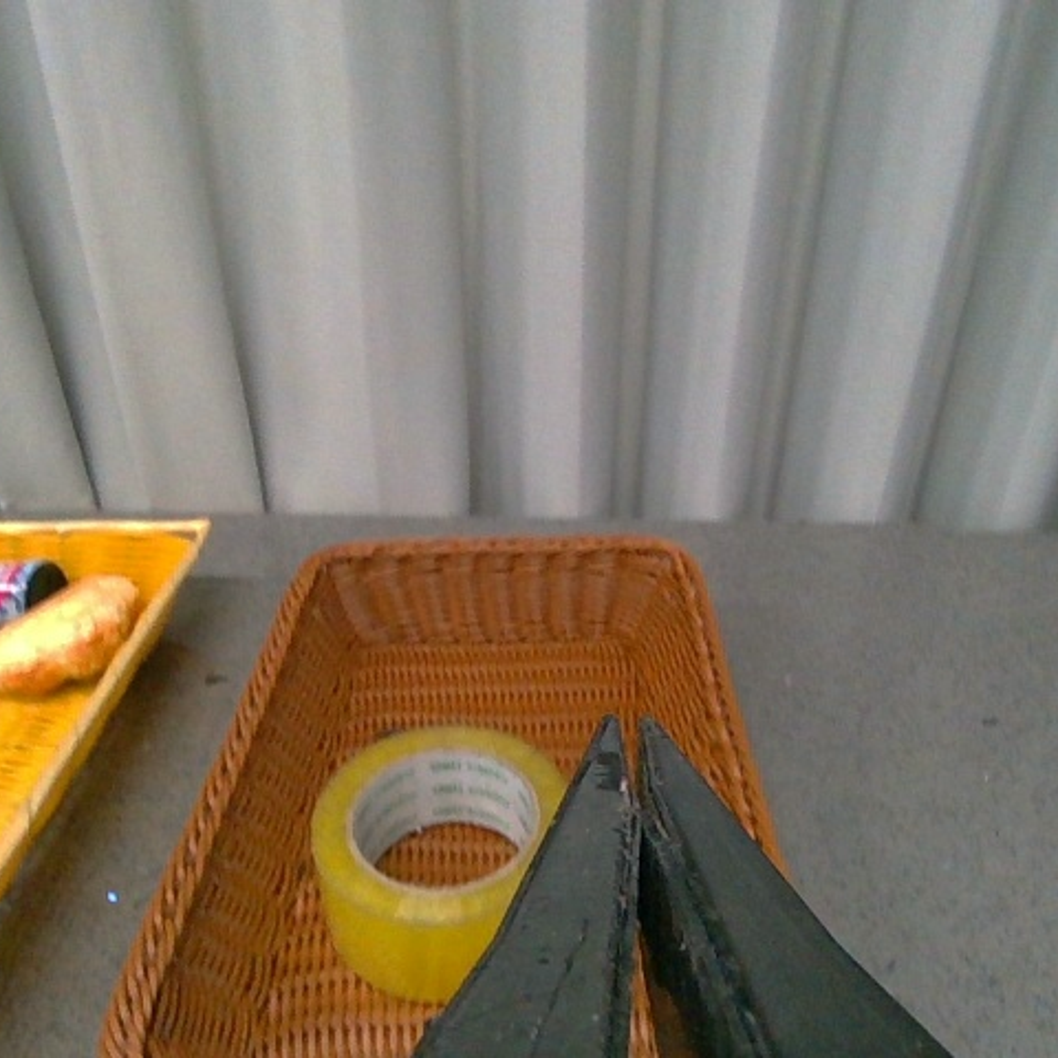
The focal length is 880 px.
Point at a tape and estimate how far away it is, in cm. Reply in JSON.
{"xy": [411, 937], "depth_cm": 32.5}
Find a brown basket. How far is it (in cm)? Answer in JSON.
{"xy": [523, 638], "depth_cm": 56.3}
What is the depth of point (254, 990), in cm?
35.2
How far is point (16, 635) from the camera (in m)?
0.504
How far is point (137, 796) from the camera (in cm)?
46.5
